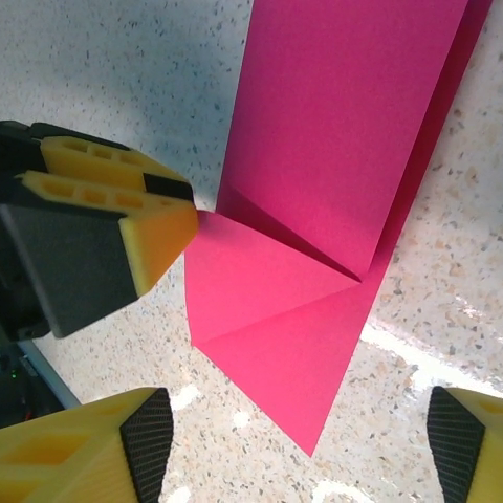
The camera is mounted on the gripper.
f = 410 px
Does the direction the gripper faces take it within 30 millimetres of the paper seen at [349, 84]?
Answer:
No
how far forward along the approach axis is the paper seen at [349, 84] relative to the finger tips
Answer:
About 87 millimetres
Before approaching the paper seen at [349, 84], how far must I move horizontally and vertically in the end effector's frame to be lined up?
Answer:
Right by 18 millimetres, up by 63 millimetres
